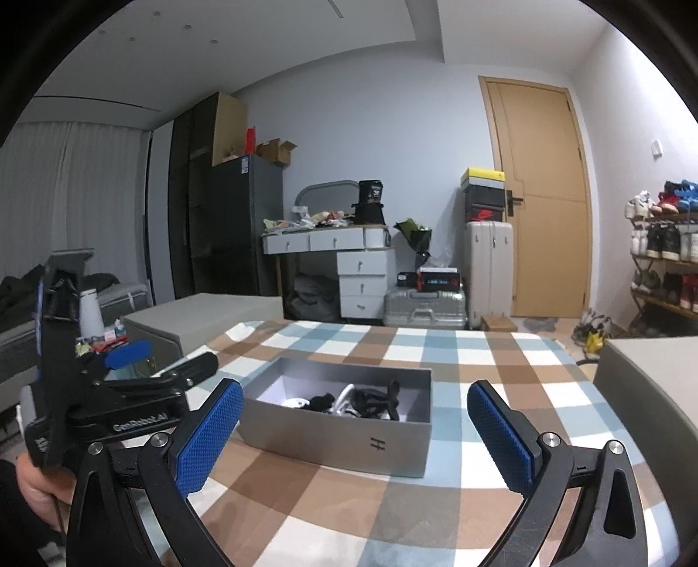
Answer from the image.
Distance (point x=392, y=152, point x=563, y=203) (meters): 1.50
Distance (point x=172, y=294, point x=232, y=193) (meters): 1.44
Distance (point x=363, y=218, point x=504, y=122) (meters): 1.51
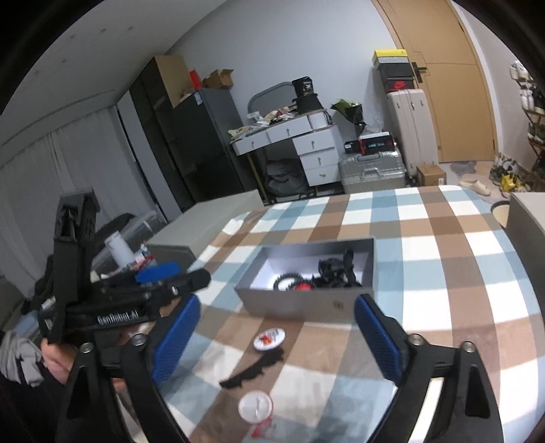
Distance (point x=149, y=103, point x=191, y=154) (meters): 1.08
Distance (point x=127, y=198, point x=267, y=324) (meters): 3.49
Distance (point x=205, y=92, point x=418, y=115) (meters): 1.93
